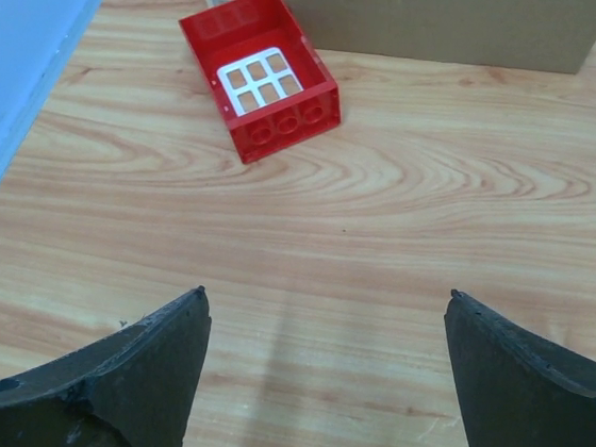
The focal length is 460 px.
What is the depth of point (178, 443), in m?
0.120
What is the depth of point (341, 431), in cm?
20.6
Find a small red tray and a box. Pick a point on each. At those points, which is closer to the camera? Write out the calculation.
Small red tray: at (272, 85), depth ≈ 29.1 cm
Box: at (501, 27), depth ≈ 26.2 cm
Depths: 26.2 < 29.1
Closer: box
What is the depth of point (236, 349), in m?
0.226
